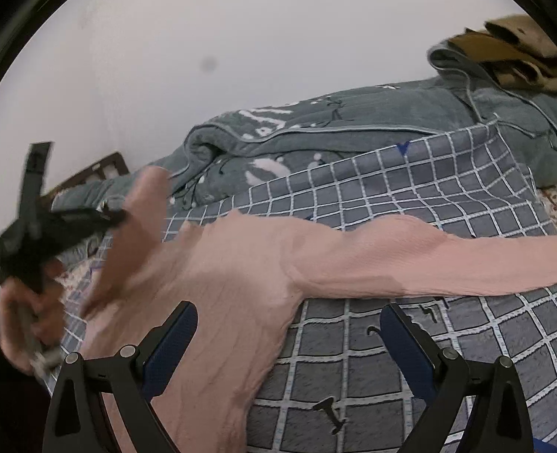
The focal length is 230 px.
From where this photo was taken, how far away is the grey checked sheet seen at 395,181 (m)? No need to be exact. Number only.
0.33
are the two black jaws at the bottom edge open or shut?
open
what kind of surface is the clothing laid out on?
a bed with a checked sheet
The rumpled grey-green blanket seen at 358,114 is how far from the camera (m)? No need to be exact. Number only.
0.39
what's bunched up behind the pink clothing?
a grey-green blanket
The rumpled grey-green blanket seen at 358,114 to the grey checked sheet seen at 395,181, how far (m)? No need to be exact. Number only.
0.16
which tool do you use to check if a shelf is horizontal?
a spirit level
